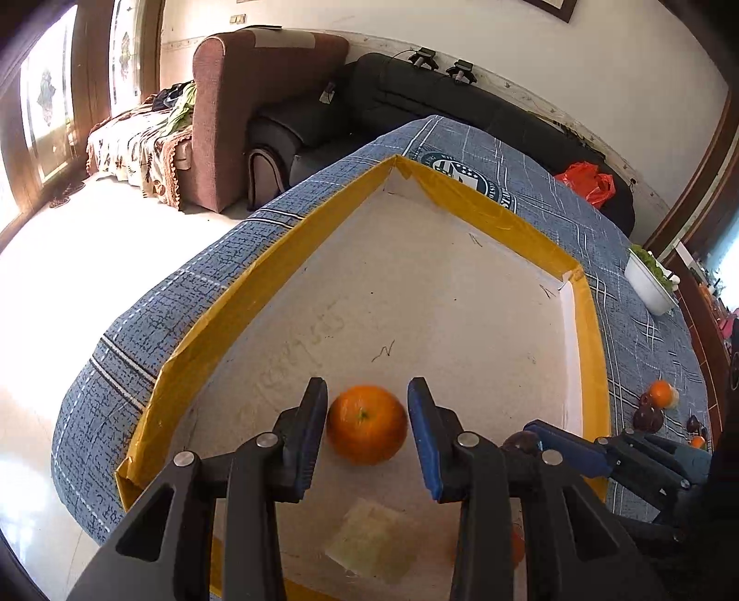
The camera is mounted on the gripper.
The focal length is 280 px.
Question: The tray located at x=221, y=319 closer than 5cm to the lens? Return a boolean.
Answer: False

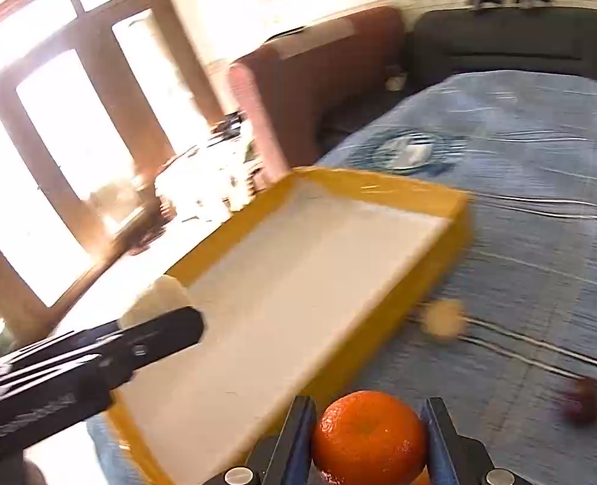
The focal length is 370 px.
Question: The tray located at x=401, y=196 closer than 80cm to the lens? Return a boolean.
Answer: True

